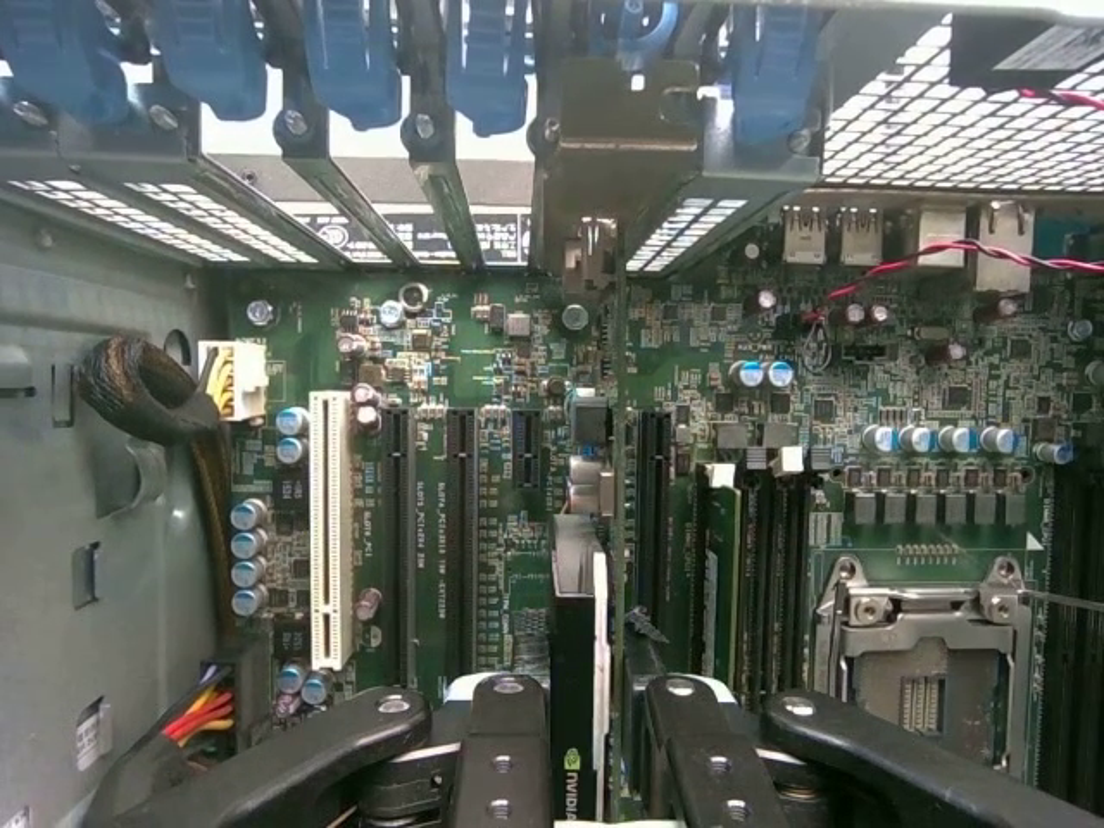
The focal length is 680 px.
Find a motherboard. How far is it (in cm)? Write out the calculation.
Position in the image: (837, 470)
Endpoints: (233, 454), (1049, 513)
Size in pixels = √((1049 − 233)² + (513 − 454)²) = 818 px
Actual size ≈ 27.3 cm
Depth = focal length × actual size / size in pixels = 680 × 27.3 / 818 = 22.7 cm
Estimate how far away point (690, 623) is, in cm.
22.3
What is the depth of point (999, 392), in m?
0.227
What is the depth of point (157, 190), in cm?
12.5
